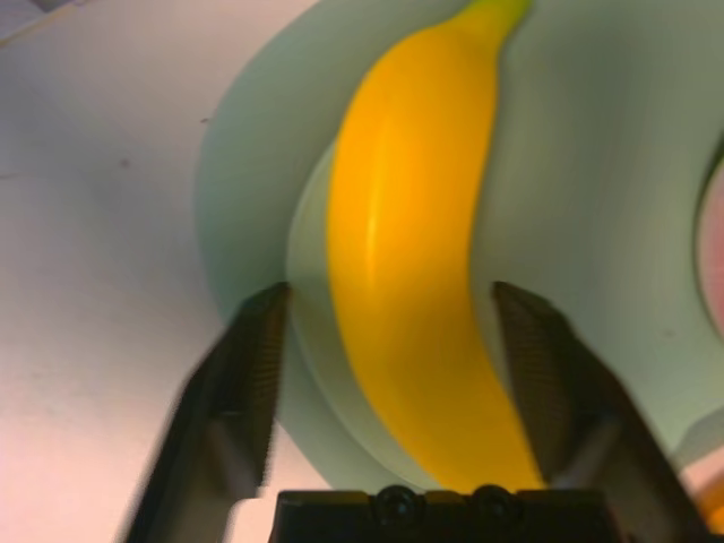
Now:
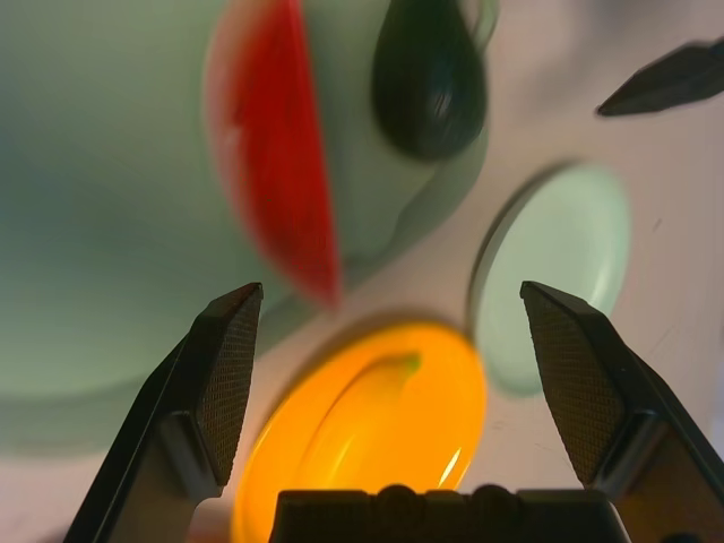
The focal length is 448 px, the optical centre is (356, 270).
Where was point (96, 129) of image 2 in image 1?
[540, 200]
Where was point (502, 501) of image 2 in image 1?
on the gripper
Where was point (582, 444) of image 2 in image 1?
on the gripper
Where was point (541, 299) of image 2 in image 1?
on the gripper
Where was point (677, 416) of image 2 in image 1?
on the gripper
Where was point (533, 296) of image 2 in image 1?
on the gripper
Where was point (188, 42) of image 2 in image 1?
[660, 86]
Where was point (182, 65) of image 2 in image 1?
[647, 115]
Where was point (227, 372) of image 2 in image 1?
on the gripper
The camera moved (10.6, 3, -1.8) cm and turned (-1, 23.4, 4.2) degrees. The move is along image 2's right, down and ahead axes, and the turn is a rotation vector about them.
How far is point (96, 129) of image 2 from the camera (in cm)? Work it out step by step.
Match in image 1: (540, 200)
Lens distortion: small
Without the rotation = (540, 200) rotated by (1, -23.4, -4.2) degrees = (343, 191)
Shift in x = 343 - 96 = 247 px
Pixels from centre = 343 - 356 = -13 px
Depth = (focal length * move right - pixels from centre * move ahead) / shift = (448 * 10.6 - (-13) * (-1.8)) / 247 = (4748.8 - 23.4) / 247 = 4725.4 / 247 = 19.1 cm
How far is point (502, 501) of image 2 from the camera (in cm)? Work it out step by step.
Match in image 1: it moves with the camera, so can't triangulate
Depth ~ 6.3 cm
